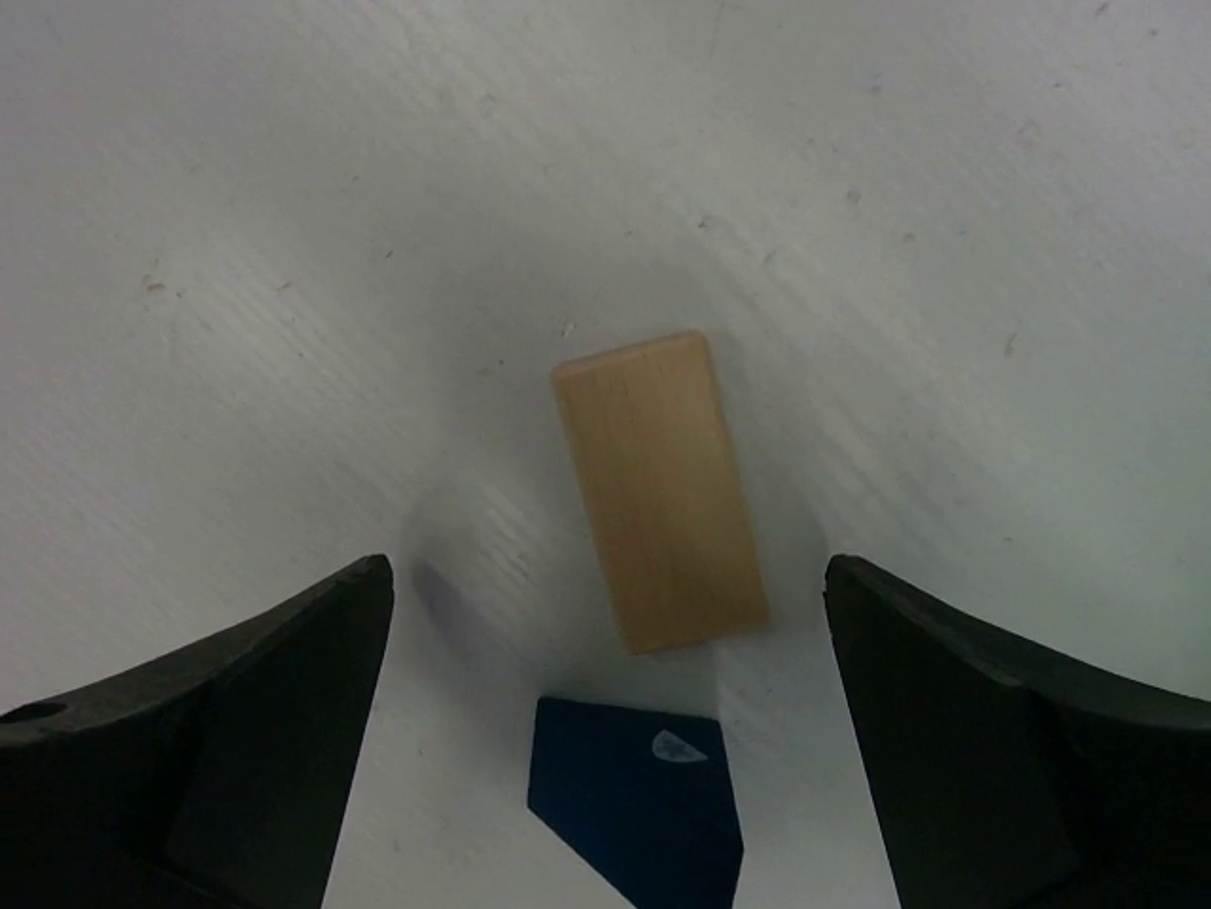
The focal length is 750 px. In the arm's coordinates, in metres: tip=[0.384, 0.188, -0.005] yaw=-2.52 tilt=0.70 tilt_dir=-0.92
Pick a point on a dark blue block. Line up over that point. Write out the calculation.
Dark blue block: pixel (629, 784)
Going straight down, the gripper lands at: (613, 556)
Offset right in the picture ≈ 0.004 m
Offset up in the picture ≈ -0.041 m
Picture right, in the arm's axes = (cos(yaw), sin(yaw)) = (cos(-2.52), sin(-2.52)) = (-0.813, -0.582)
Picture up, in the arm's axes = (-sin(yaw), cos(yaw)) = (0.582, -0.813)
Move = offset right · picture right + offset up · picture up = 0.004 · (-0.813, -0.582) + (-0.041) · (0.582, -0.813) = (-0.027, 0.031) m
Goal = tip + move = (0.384, 0.188) + (-0.027, 0.031) = (0.357, 0.219) m
Distance to move = √((-0.027)² + 0.031²) = 0.041 m
Already lined up (within 0.02 m)? 0.041 ≥ 0.02, so no
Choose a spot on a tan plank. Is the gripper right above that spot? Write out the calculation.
Tan plank: pixel (640, 411)
Going straight down, the gripper lands at: (613, 556)
Offset right in the picture ≈ 0.005 m
Offset up in the picture ≈ 0.030 m
Picture right, in the arm's axes = (cos(yaw), sin(yaw)) = (cos(-2.52), sin(-2.52)) = (-0.813, -0.582)
Picture up, in the arm's axes = (-sin(yaw), cos(yaw)) = (0.582, -0.813)
Move = offset right · picture right + offset up · picture up = 0.005 · (-0.813, -0.582) + 0.030 · (0.582, -0.813) = (0.013, -0.027) m
Goal = tip + move = (0.384, 0.188) + (0.013, -0.027) = (0.397, 0.161) m
Distance to move = √(0.013² + (-0.027)²) = 0.030 m
Lined up (within 0.02 m)? 0.030 ≥ 0.02, so no
